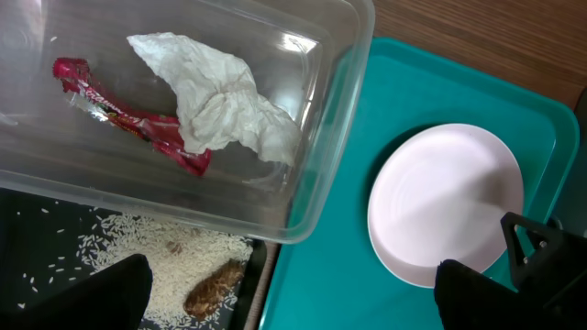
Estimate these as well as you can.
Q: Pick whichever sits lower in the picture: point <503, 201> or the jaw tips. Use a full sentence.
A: In the picture, the jaw tips appear lower than point <503, 201>.
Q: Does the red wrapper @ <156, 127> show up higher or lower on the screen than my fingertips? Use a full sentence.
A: In the picture, the red wrapper @ <156, 127> appears higher than the fingertips.
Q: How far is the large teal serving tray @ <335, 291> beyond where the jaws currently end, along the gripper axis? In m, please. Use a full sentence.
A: Along the tool axis, the large teal serving tray @ <335, 291> sits beyond the tool tip by 0.175 m.
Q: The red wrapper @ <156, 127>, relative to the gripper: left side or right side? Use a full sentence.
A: The red wrapper @ <156, 127> is positioned to the gripper's left.
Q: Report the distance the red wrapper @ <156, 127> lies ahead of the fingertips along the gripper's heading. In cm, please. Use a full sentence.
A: In the gripper's forward direction, the gap from the tips to the red wrapper @ <156, 127> measures 17.2 cm.
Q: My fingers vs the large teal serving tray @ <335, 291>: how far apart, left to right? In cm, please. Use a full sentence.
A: For the fingers to line up with the large teal serving tray @ <335, 291>, the hand should shift 4.8 cm right.
